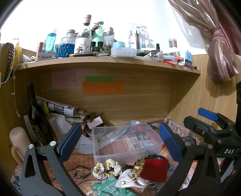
Query: Estimate the true distance between the cluttered shelf at pixel x=105, y=62 and the floral scrunchie at pixel x=107, y=166.
Result: 11.5 inches.
Query: Which of the red pouch at pixel x=155, y=169 or the floral scrunchie at pixel x=107, y=166 is the shorter distance from the camera?
Result: The red pouch.
Query: The cluttered shelf at pixel x=105, y=62 or the spot at x=88, y=131: which one is farther away from the camera?
Result: The spot at x=88, y=131.
Query: Distance of the spot at x=184, y=139 from the lens?
Result: 14.4 inches.
Query: How much is the distance from the red pouch at pixel x=155, y=169 to the spot at x=110, y=147?
Result: 8.7 inches.
Query: So which is further, the spot at x=77, y=157 or the spot at x=110, y=147?
Result: The spot at x=110, y=147.
Query: Which is more close to camera, the spot at x=128, y=61 or the spot at x=143, y=20?
Result: The spot at x=128, y=61.
Query: Camera distance of the spot at x=42, y=105?
Result: 10.2 inches.
